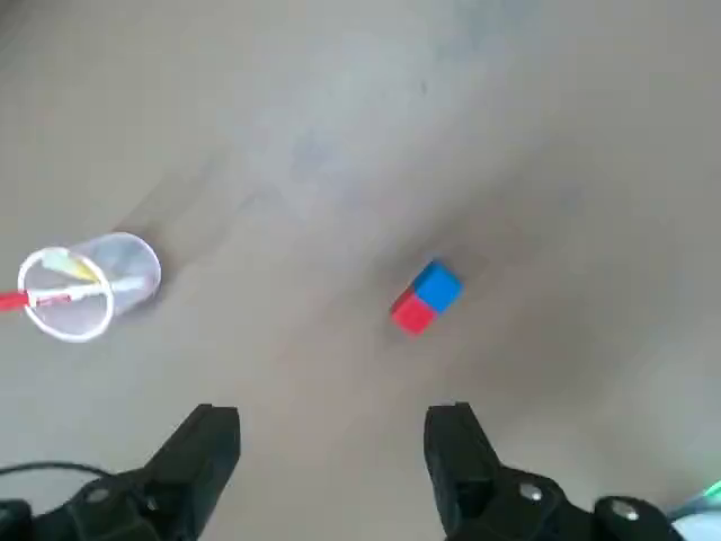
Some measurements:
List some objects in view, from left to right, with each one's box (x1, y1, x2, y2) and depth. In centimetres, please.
- red and white marker: [0, 277, 145, 311], 41.0 cm
- clear plastic cup: [18, 232, 161, 343], 43.7 cm
- red cube: [391, 286, 436, 335], 44.4 cm
- blue cube: [413, 260, 463, 313], 43.8 cm

